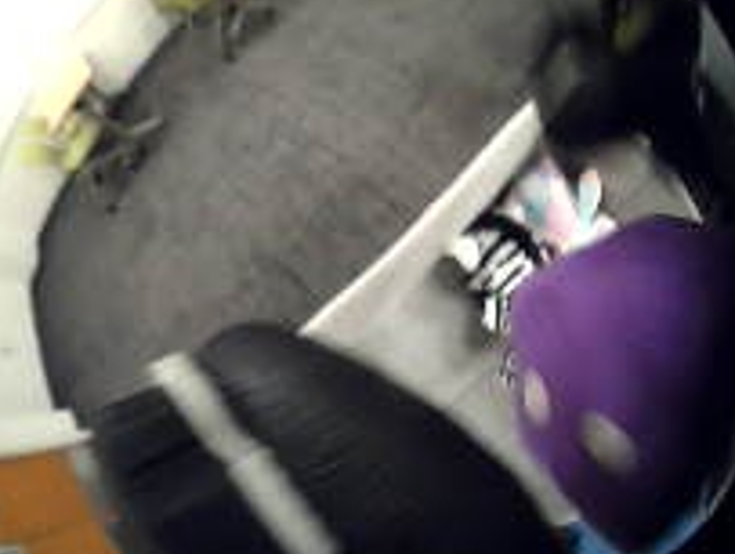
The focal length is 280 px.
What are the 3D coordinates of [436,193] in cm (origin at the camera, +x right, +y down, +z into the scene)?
(31.0, -34.5, 123.8)

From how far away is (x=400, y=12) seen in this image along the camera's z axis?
4.493ft

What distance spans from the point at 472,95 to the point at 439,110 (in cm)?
18.3

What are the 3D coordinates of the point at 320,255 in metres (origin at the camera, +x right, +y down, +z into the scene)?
(-0.217, -0.103, 1.339)

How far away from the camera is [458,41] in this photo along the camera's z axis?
1280 mm

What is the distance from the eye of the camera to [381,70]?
1350 millimetres

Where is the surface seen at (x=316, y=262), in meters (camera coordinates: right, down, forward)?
(-0.234, -0.068, 1.337)

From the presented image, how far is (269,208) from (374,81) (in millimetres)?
907

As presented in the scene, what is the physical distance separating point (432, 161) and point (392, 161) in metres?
0.183

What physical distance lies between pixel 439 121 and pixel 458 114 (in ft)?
0.312

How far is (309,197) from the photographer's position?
1371 mm

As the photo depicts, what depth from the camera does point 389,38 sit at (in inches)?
53.52

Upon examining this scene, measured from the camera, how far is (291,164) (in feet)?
4.578

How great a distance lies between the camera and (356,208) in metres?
1.324

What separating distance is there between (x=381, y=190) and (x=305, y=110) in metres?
0.660

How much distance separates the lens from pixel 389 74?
4.410 ft

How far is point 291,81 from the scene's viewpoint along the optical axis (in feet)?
4.685
